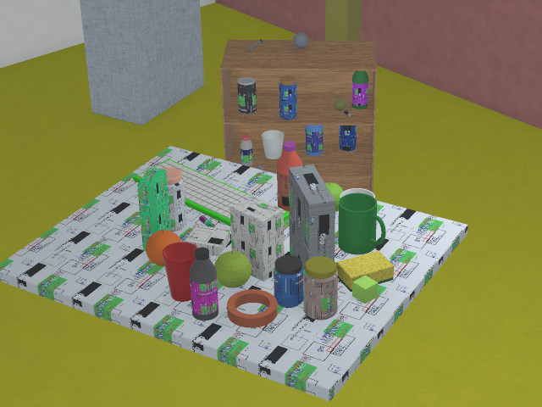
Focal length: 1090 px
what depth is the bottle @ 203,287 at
7.4 ft

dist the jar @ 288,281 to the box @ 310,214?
0.5 ft

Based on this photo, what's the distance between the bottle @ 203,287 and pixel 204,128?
8.7 ft

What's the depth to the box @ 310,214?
7.5 ft

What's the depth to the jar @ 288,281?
7.5 ft

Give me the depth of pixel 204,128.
15.9 ft

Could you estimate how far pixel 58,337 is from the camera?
11.6 ft

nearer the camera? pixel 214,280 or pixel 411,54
pixel 214,280

